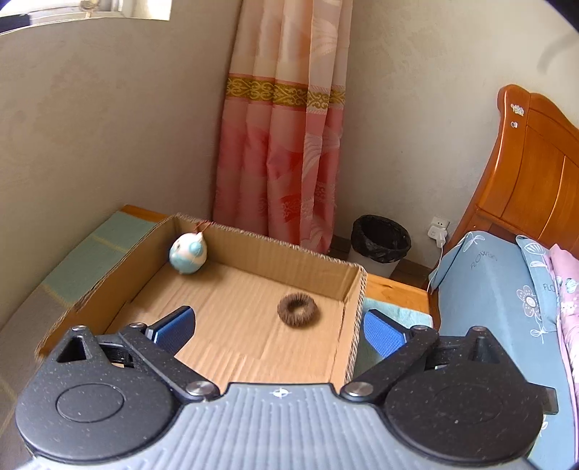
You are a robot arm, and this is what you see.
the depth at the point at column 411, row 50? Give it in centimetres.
Roughly 70.8 centimetres.
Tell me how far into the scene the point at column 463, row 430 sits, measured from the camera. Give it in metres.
Roughly 0.035 metres.
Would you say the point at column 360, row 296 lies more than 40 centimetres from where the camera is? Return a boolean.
False
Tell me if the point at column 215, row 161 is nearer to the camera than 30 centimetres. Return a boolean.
False
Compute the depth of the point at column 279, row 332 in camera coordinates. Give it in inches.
Roughly 11.3 inches.
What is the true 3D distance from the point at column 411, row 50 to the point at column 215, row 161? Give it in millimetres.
Roughly 833 millimetres.
